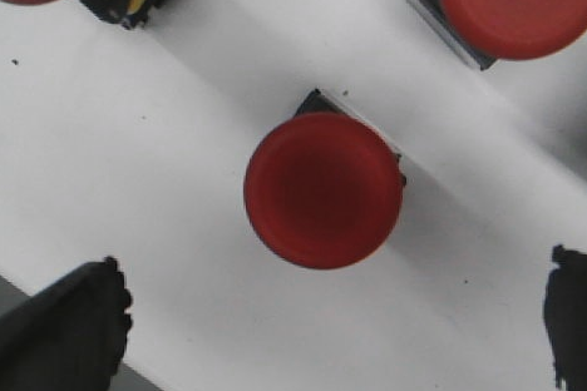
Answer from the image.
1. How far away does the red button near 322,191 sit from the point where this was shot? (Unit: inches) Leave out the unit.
6
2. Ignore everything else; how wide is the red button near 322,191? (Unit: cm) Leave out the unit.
4
